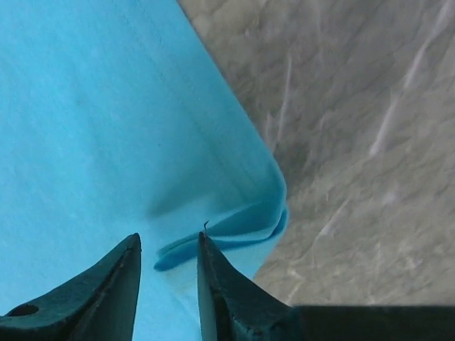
Input: Do we move right or left to line up with the turquoise cloth @ x=57, y=116?
Output: left
Input: How far is the turquoise cloth @ x=57, y=116 beyond where the jaws currently end, along the gripper axis?
Output: approximately 3.2 centimetres
